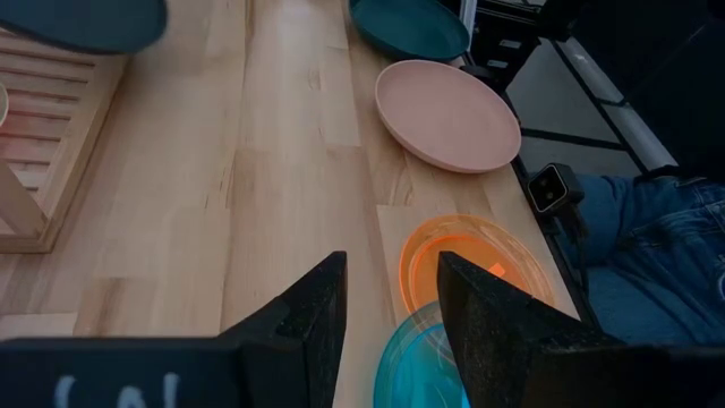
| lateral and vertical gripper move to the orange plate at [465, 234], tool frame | 3.7 inches right, 4.0 inches down |
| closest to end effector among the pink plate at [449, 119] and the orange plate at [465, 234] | the orange plate |
